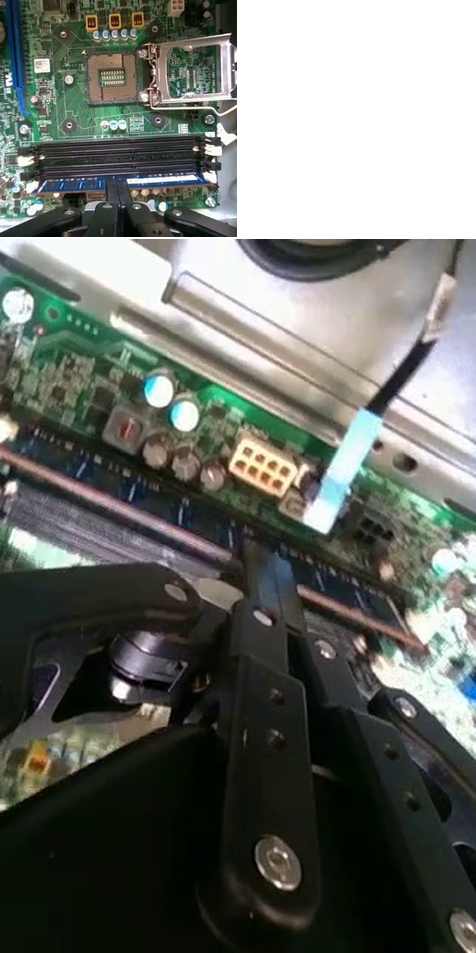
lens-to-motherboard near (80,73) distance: 19.6 centimeters
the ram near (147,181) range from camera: 18.5 centimeters
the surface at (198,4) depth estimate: 19.7 centimeters
